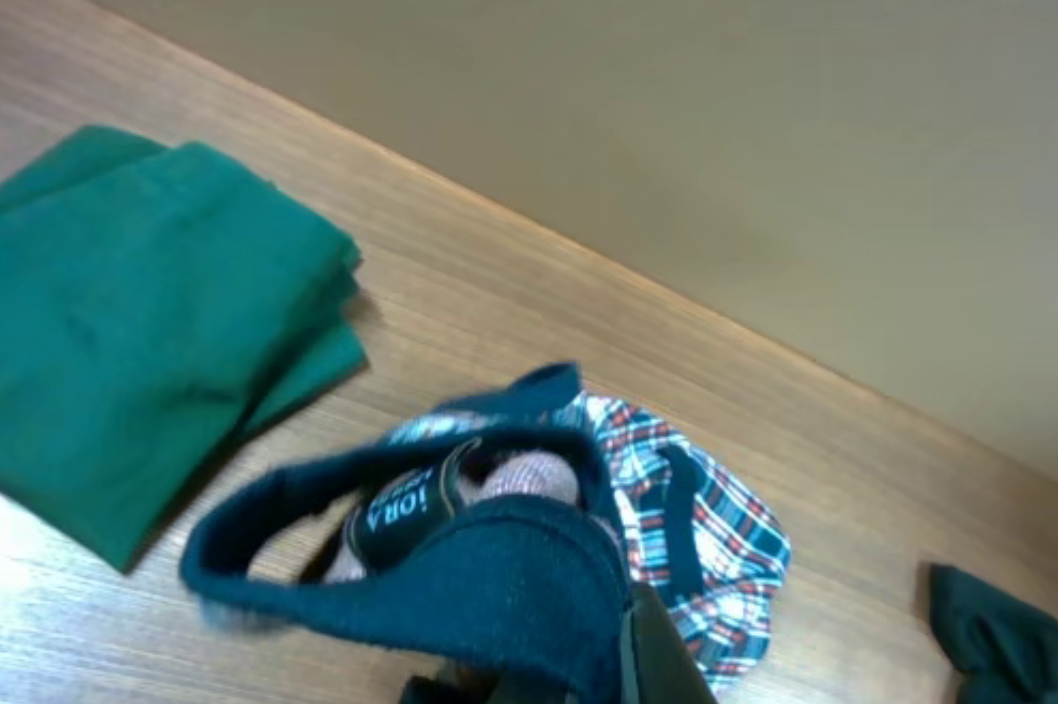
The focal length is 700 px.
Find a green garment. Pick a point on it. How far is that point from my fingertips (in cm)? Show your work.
Where the fingertips would meet: pixel (604, 617), depth: about 9.5 cm
Green garment: pixel (142, 285), depth: about 41.7 cm
Ahead = object depth - fingertip depth = 41.7 - 9.5 = 32.2 cm
Right of the fingertips: about -28.3 cm
Down from the fingertips: about -8.6 cm
Distance = sqrt(ahead^2 + right^2 + down^2) = sqrt(32.2^2 + (-28.3)^2 + (-8.6)^2) = 43.7 cm
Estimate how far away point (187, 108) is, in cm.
56.1
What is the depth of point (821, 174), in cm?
55.5
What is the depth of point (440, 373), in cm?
55.9
